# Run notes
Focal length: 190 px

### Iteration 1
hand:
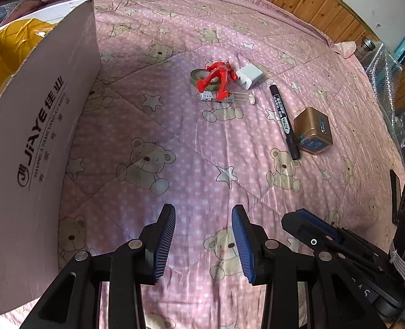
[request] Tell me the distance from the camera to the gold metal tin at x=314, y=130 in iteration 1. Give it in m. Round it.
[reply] Approximately 0.22 m.

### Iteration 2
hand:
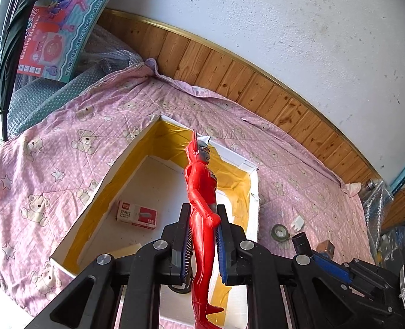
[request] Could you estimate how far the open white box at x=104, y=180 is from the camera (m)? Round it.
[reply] Depth: 0.21 m.
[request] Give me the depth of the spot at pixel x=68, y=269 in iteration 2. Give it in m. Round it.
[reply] The depth is 0.16 m.
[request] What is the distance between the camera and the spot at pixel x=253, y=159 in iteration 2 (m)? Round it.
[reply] 0.59 m, roughly.
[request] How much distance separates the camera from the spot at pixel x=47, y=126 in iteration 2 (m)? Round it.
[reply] It's roughly 0.32 m from the lens.
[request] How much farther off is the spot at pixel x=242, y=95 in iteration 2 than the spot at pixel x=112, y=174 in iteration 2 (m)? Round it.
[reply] Around 0.45 m, I think.
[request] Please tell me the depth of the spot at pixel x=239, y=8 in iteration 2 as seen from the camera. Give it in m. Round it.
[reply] About 0.47 m from the camera.
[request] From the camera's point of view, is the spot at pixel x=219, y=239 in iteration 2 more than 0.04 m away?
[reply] yes
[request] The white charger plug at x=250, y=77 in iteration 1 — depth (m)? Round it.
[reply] Somewhere near 0.26 m.
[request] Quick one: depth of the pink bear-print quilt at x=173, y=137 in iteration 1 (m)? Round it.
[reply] About 0.21 m from the camera.
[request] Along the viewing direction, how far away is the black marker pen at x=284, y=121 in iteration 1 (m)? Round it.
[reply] Somewhere near 0.25 m.
